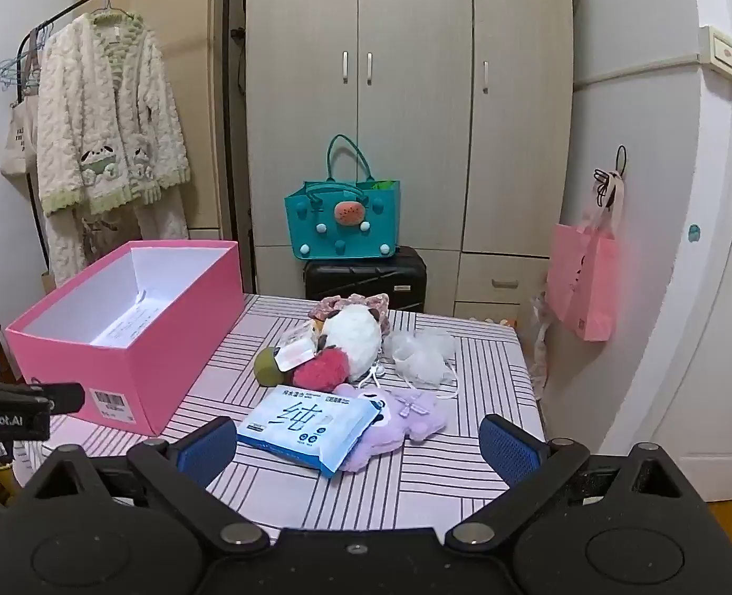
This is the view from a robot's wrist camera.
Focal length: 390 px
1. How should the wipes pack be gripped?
Gently, without squeezing too hard.
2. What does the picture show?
A gripper faces a table holding an open pink box, a pack of wipes and some plush items, with a wardrobe, bags and hanging clothes in the background.
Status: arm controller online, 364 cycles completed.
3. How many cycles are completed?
The controller has completed 364 cycles.
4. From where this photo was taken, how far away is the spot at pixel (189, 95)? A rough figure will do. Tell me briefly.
Around 1.18 m.
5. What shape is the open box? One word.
Rectangular
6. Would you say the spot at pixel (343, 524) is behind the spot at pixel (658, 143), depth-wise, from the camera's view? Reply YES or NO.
NO
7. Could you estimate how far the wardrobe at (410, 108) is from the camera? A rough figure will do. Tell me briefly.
The depth is 1.11 m.
